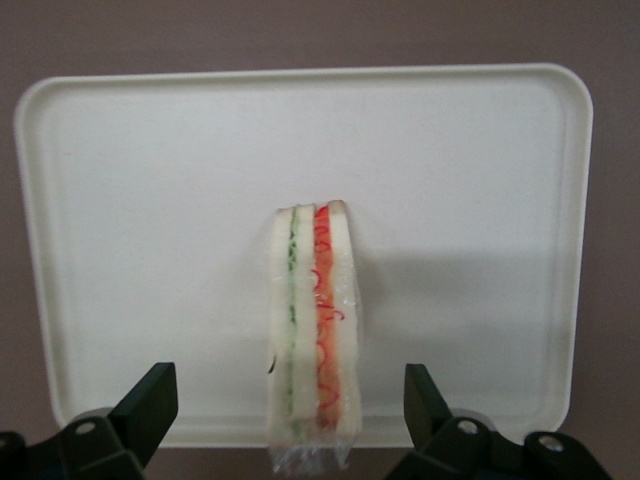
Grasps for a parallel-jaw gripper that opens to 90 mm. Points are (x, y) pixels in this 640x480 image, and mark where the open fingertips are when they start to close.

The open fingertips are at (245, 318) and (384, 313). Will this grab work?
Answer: Yes

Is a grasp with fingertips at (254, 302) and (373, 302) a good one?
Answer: Yes

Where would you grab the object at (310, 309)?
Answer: [[255, 323], [373, 318]]

